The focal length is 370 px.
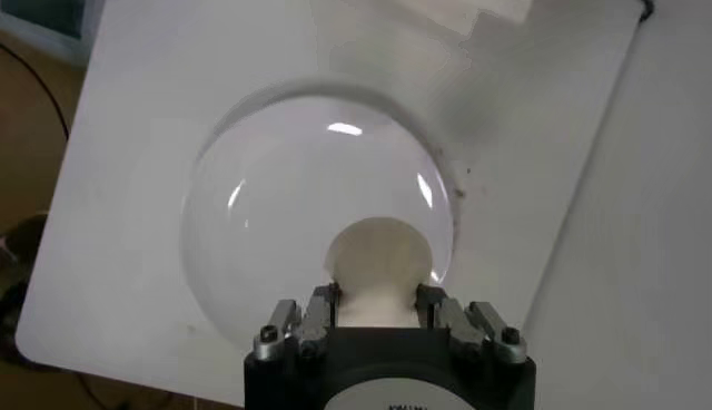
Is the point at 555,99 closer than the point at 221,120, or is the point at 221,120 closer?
the point at 221,120

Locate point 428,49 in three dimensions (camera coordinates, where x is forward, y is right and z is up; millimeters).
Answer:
(436, 81, 189)

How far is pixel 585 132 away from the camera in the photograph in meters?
0.475

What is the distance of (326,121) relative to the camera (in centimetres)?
40.9

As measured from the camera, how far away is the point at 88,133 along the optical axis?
0.395 m

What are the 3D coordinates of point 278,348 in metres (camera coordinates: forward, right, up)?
(0.146, -0.032, -0.055)

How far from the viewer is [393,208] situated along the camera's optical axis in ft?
1.460

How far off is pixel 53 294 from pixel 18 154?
90.1 cm

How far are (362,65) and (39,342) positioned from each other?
48.2 centimetres

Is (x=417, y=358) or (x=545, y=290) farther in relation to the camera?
(x=545, y=290)

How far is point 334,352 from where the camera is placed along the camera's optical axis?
15.2 cm

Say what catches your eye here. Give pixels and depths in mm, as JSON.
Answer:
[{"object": "bare plate", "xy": [278, 199], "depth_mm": 427}]

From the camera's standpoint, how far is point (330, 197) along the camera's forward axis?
43.5 cm

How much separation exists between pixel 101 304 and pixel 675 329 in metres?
0.756

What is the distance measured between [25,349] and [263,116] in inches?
14.68

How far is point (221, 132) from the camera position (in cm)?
41.4

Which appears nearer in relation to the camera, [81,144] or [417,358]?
[417,358]

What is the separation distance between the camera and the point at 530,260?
1.595ft
